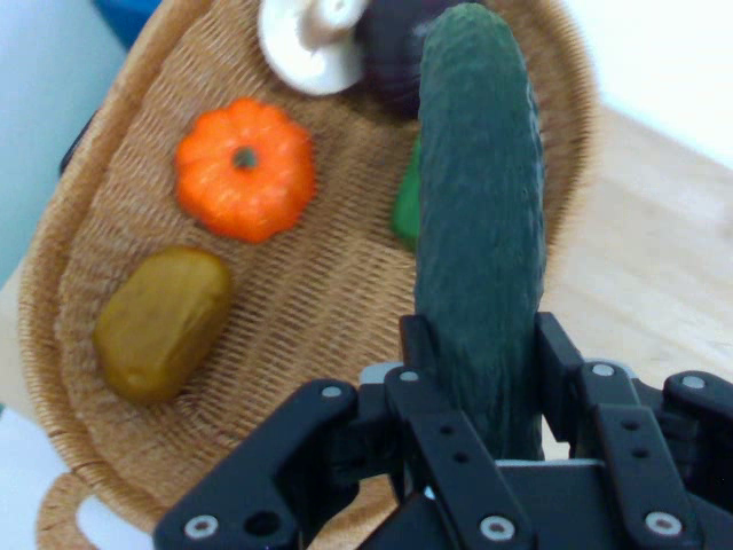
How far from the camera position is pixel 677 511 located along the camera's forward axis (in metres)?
0.090

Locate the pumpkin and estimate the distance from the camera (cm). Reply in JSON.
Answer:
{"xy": [245, 170], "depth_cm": 38.7}

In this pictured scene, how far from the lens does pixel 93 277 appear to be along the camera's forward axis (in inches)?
16.14

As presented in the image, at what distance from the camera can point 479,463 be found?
0.101 m

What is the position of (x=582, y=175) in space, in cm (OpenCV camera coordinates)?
(11.2, -5.2, 36.4)

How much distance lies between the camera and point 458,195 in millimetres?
170

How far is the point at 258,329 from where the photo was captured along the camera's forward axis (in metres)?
0.425

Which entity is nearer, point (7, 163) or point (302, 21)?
point (302, 21)

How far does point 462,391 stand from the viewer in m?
0.158

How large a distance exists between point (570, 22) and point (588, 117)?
59mm

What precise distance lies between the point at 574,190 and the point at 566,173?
0.018 meters

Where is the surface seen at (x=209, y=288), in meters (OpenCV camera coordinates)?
(-0.088, 0.008, 0.387)

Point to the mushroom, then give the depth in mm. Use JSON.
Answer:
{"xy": [309, 47], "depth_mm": 418}

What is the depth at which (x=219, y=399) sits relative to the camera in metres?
0.418

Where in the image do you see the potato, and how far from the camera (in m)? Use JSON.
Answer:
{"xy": [159, 324], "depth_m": 0.380}

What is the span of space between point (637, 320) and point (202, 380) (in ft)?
0.871

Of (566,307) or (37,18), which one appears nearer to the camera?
(566,307)

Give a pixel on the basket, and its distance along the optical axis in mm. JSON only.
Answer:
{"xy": [113, 183], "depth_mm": 408}

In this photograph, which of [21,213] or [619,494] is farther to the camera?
[21,213]

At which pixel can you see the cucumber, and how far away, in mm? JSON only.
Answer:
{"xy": [478, 229], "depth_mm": 166}

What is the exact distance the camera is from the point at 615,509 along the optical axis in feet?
0.309

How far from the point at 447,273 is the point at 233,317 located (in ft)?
0.921
